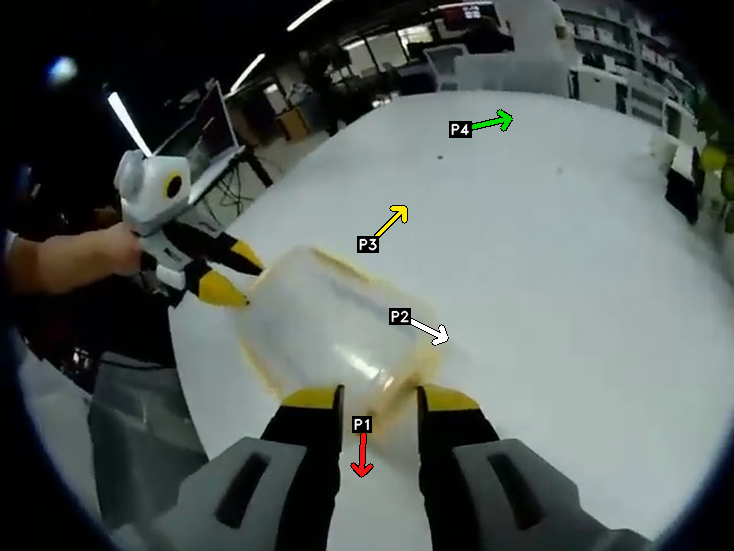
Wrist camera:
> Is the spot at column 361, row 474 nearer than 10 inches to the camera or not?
yes
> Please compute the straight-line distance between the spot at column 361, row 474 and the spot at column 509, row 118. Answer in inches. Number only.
26.7
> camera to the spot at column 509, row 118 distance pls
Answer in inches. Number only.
16.3
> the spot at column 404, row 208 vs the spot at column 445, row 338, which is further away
spot at column 404, row 208
